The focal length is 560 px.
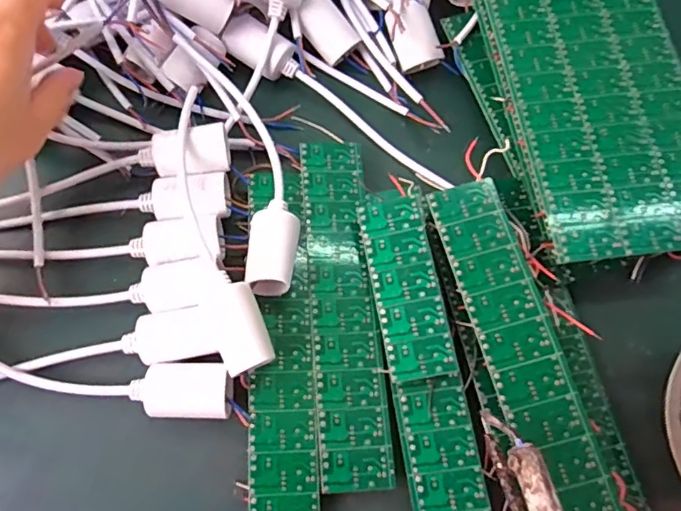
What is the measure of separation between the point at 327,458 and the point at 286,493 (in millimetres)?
27

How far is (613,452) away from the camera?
311 millimetres

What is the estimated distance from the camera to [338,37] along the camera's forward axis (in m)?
0.377

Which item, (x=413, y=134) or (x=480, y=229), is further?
(x=413, y=134)

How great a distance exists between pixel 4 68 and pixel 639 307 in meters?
0.380

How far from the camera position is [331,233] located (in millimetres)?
334

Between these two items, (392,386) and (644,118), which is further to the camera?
(644,118)

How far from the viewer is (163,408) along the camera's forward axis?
287 mm

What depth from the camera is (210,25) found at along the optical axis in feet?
1.144

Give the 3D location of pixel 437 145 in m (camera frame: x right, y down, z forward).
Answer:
(0.064, -0.073, 0.377)

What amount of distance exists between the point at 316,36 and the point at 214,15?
69 mm

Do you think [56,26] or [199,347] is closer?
[199,347]

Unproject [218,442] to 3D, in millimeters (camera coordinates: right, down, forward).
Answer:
(-68, 102, 301)

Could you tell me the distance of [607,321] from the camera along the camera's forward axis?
35.6 centimetres

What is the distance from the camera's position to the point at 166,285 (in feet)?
1.007

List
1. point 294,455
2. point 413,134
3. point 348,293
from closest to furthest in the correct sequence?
1. point 294,455
2. point 348,293
3. point 413,134

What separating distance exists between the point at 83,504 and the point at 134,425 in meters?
0.047

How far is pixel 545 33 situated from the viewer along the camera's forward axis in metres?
0.364

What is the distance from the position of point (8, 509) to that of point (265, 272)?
182mm

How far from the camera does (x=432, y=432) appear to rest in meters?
0.303

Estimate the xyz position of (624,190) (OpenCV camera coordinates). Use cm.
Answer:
(16.3, -3.7, 33.1)

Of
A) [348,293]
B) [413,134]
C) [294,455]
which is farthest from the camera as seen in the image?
[413,134]

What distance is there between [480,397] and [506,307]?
52 mm
